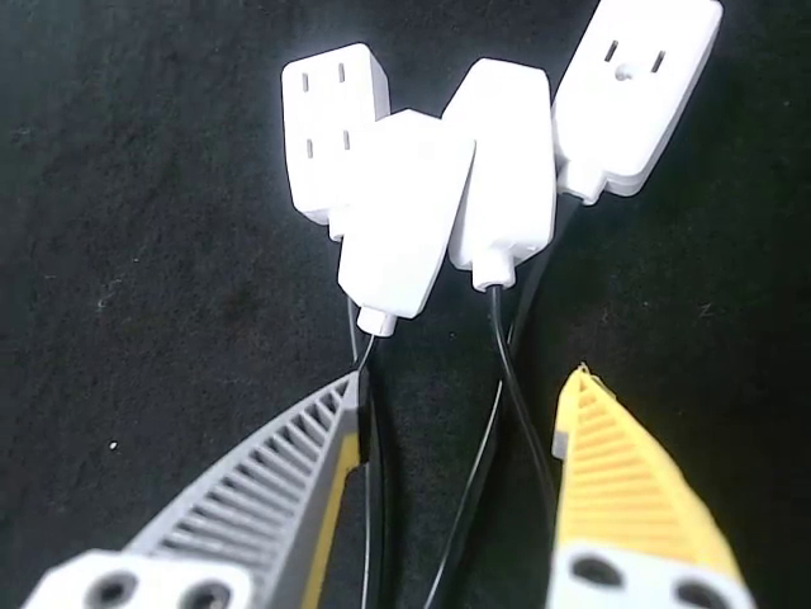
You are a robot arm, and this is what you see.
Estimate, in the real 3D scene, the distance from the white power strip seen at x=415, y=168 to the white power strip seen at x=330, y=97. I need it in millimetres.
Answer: 46
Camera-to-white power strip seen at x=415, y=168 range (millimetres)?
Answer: 147
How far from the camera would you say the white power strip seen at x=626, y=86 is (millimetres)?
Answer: 148
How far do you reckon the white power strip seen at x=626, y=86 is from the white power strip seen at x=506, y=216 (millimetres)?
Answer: 45
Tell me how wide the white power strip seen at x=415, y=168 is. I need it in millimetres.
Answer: 27
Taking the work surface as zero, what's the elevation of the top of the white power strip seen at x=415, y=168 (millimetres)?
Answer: 35
